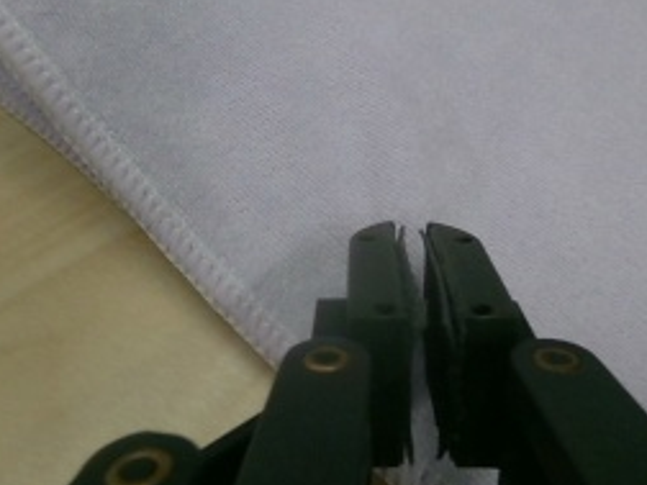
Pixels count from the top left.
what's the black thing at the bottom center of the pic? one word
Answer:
Gripper
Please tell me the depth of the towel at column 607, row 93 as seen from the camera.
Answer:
Approx. 165 mm.
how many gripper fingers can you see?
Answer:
There are two gripper fingers.
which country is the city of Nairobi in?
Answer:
Nairobi is in Kenya.
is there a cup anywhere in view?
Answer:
No, there's no cup in view.
